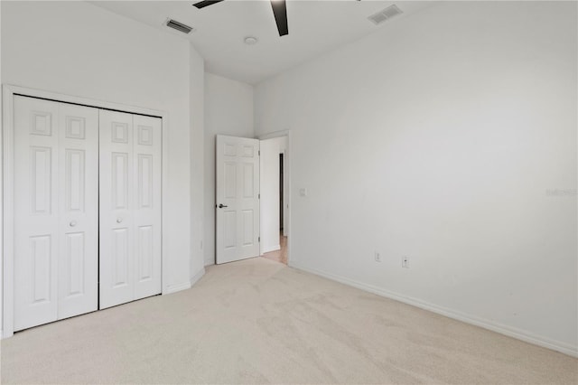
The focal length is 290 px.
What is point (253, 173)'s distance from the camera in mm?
5031

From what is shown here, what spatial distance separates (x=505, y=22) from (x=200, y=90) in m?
3.40

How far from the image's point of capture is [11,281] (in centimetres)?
245

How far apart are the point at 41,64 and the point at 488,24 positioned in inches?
157

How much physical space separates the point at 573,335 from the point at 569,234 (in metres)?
0.75

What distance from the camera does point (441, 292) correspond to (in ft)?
9.42

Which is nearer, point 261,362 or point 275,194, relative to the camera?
point 261,362

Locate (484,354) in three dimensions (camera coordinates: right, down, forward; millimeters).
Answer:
(1458, 1209, 2166)

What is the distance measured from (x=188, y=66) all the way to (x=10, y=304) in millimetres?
2933

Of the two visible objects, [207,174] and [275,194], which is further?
[275,194]

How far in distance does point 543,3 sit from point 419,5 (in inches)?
39.4

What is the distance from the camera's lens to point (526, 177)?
238 cm

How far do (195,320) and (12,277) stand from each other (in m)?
1.57

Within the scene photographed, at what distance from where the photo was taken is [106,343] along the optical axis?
2.31m

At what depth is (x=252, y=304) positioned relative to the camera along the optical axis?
3080 mm

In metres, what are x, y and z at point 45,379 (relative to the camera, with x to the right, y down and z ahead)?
(-1.59, 1.21, 1.89)

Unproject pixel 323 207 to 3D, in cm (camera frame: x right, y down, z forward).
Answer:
(48, 21, 402)

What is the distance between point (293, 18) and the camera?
3094mm

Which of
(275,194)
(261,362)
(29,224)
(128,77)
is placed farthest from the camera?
(275,194)

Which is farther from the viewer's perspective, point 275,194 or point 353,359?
point 275,194

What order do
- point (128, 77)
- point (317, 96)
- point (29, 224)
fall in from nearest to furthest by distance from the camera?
point (29, 224) < point (128, 77) < point (317, 96)

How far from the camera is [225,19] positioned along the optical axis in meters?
3.12

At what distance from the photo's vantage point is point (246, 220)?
4945mm
